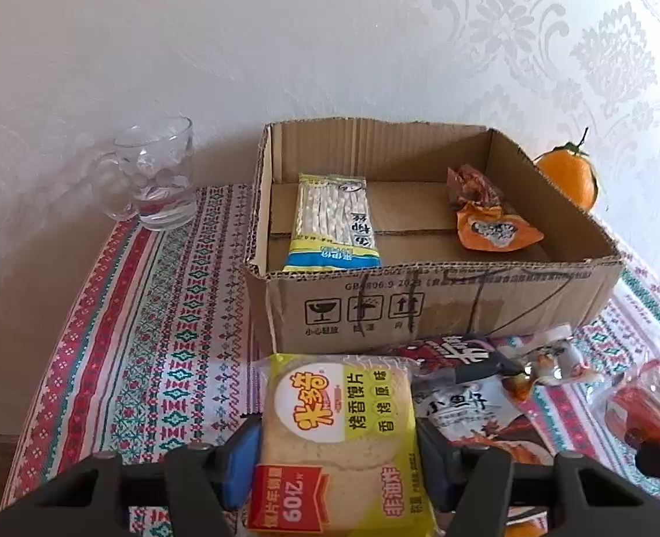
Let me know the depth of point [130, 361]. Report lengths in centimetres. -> 27.0 cm
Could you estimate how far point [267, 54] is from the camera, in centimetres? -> 40.1 cm
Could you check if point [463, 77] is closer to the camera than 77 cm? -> Yep
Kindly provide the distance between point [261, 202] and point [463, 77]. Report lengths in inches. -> 11.6 in
